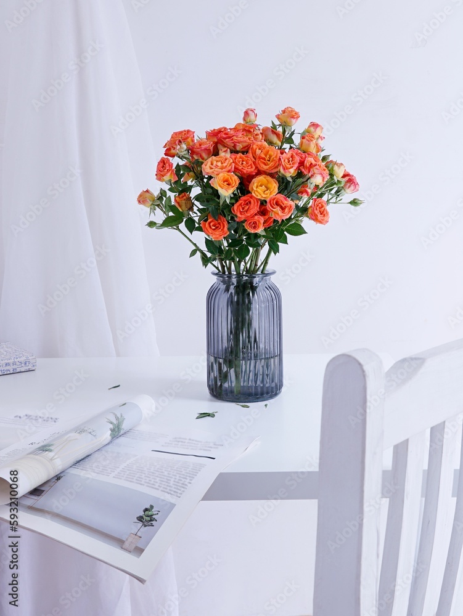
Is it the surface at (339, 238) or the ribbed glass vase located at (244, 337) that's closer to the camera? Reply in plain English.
The ribbed glass vase located at (244, 337) is in front.
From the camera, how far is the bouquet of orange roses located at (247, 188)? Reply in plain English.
Maybe 1.41 metres.
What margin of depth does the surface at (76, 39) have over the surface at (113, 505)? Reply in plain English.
Roughly 0.60 metres farther from the camera.
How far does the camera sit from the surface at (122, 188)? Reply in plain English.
Looks like 1.78 metres.
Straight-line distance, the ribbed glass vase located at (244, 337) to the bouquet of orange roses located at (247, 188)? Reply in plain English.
Approximately 0.26 metres.
